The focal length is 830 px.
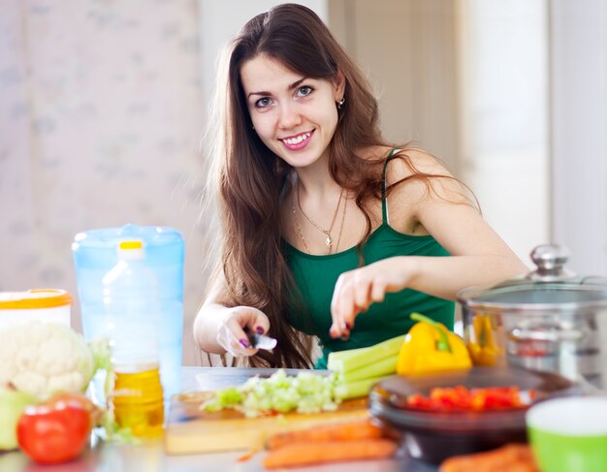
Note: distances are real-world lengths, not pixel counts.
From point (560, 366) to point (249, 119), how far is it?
119cm

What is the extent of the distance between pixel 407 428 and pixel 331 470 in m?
0.11

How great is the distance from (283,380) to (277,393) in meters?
0.05

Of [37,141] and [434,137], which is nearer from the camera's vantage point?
[37,141]

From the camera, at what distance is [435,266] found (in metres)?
1.44

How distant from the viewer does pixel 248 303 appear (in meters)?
1.99

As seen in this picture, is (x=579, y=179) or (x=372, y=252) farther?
(x=579, y=179)

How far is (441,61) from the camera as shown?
4508mm

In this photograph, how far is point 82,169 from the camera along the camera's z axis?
3.82m

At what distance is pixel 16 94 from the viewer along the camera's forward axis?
3.75 metres

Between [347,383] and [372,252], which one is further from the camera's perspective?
[372,252]

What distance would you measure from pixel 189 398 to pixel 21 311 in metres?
0.32

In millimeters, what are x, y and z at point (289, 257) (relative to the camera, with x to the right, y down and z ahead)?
(-35, 54, 2086)

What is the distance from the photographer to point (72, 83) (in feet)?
12.4

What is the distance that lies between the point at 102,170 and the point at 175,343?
2.49m

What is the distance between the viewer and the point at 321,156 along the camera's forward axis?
6.87 ft

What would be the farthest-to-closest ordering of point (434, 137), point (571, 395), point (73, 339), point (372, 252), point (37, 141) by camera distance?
point (434, 137) → point (37, 141) → point (372, 252) → point (73, 339) → point (571, 395)

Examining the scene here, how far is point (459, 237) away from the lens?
5.69 feet

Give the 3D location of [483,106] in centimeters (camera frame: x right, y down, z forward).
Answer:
(97, -70, 446)

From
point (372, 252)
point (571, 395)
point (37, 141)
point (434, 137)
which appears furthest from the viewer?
point (434, 137)

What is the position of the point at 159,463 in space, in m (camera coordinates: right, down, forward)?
(-0.19, 0.30, 1.09)

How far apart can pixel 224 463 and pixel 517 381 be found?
39 cm

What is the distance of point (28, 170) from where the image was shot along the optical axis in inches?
147
